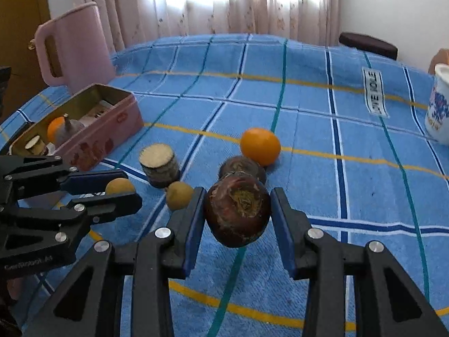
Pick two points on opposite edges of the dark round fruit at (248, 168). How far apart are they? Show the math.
Real size ≈ 3.6 cm
Opposite edges: (221, 165), (265, 171)
Size in pixels = sqrt((265 - 221)^2 + (171 - 165)^2) = 44 px
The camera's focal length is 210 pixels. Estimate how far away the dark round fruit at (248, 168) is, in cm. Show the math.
Distance = focal length * real size / size in pixels = 210 * 3.6 / 44 = 17.2 cm
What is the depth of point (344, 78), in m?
0.299
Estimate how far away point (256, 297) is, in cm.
10.6
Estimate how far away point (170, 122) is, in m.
0.267
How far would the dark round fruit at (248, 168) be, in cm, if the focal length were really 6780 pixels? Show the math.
Distance = focal length * real size / size in pixels = 6780 * 3.6 / 44 = 554.7 cm
